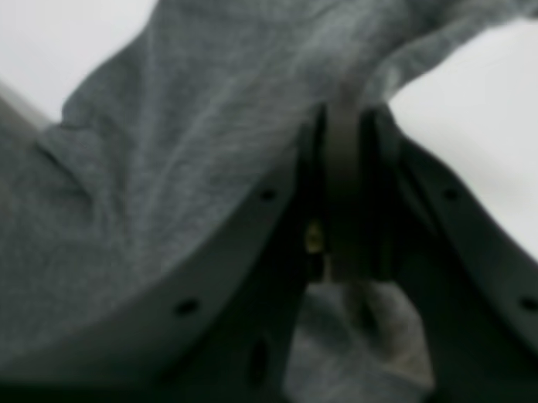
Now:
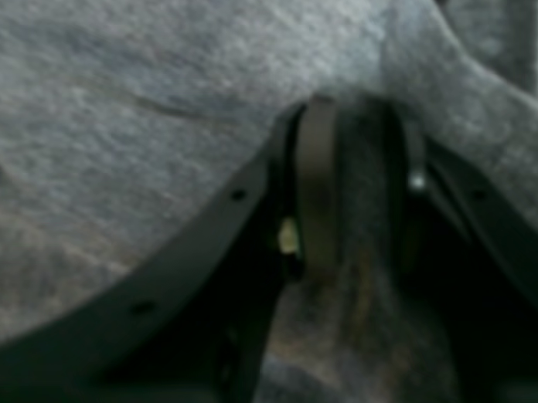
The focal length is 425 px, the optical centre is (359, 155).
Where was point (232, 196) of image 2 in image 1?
on the gripper
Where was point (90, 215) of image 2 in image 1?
out of view
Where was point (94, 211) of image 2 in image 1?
out of view
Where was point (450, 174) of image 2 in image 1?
on the gripper
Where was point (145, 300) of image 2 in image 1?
on the gripper
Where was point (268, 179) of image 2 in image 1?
on the gripper
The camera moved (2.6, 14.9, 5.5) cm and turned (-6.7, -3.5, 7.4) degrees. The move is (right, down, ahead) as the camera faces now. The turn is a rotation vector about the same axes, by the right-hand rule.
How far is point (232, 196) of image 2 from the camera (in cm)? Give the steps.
In image 1: it moves with the camera, so can't triangulate
Estimated depth ≈ 8.3 cm
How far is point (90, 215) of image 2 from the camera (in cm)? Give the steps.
In image 1: out of view, so can't triangulate
Estimated depth ≈ 11.0 cm
